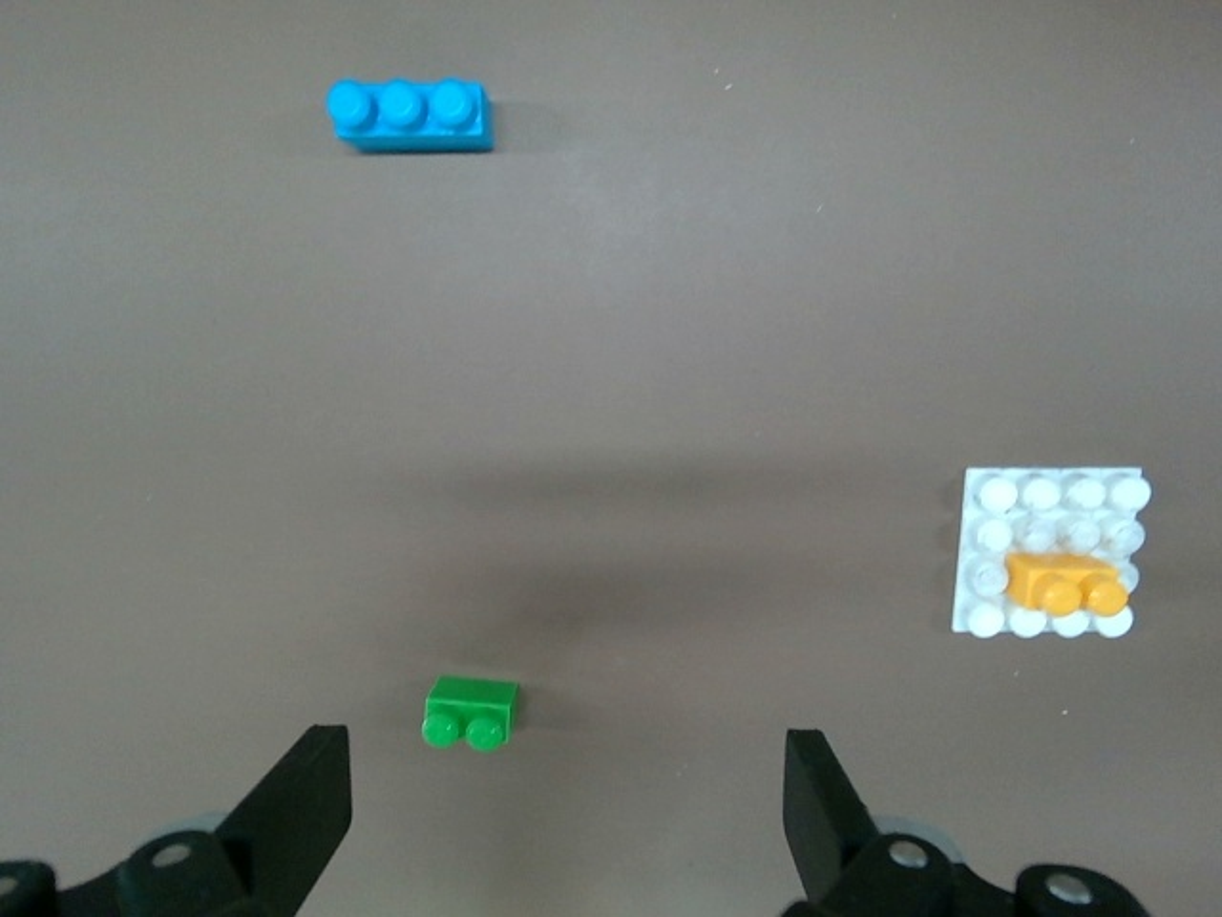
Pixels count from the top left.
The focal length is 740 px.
- From the camera's view, which of the two is not the rightmost: the blue brick at pixel (x=407, y=113) or the yellow block at pixel (x=1066, y=585)?
(1) the yellow block (2) the blue brick
- 2
- Scanning the photo from top to bottom, do you reach the blue brick at pixel (x=407, y=113) after the green two-stud brick at pixel (x=472, y=711)?
(1) no (2) yes
- 1
- After mirroring the image top-to-bottom, is the blue brick at pixel (x=407, y=113) on the right or left side?
(1) right (2) left
- 2
- Printing this photo line by line beginning at the top, would the yellow block at pixel (x=1066, y=585) start printing earlier than the blue brick at pixel (x=407, y=113)?
(1) yes (2) no
- 2
- Once the picture is given a quarter turn to the right, is the green two-stud brick at pixel (x=472, y=711) positioned lower or higher than the yellow block at pixel (x=1066, y=585)?
(1) higher (2) lower
- 1
